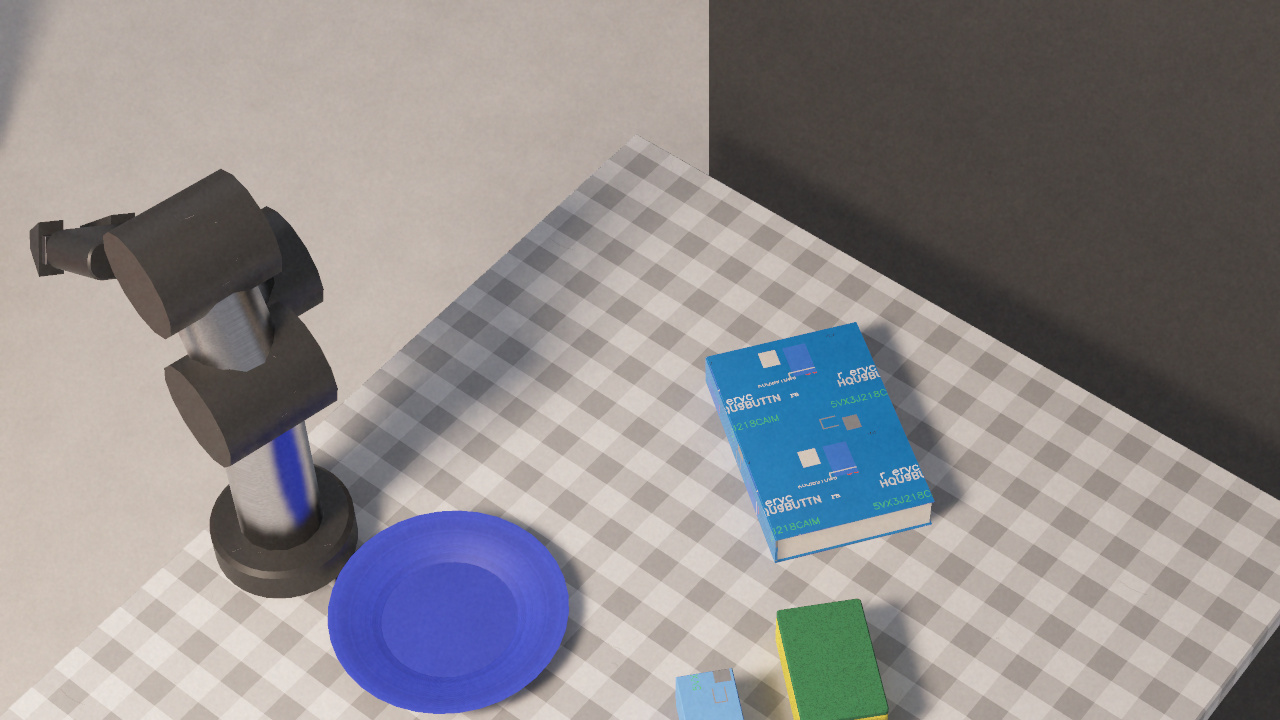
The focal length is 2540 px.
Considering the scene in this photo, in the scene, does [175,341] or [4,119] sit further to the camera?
[4,119]

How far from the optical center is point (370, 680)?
74.27 inches

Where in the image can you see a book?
(817, 442)

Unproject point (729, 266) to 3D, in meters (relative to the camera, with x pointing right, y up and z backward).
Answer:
(0.076, 0.079, -2.153)

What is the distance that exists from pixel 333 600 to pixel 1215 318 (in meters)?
0.758

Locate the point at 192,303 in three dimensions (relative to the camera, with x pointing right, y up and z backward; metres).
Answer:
(-0.307, 0.039, -1.741)

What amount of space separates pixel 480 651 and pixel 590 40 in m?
1.503

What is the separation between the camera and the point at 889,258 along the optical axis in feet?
7.664

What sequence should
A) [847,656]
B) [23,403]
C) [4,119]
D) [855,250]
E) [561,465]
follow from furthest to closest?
1. [4,119]
2. [23,403]
3. [855,250]
4. [561,465]
5. [847,656]

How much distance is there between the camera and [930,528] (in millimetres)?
1980

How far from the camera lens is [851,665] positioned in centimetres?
185.9

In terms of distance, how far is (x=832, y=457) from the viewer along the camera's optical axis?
1986mm

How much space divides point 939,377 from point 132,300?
26.34 inches

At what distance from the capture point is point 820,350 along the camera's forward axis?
2.054 metres

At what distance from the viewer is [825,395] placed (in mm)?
2025

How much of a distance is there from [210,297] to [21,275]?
1.372 m

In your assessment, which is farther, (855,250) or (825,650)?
(855,250)

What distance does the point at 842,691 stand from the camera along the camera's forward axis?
1.845 m
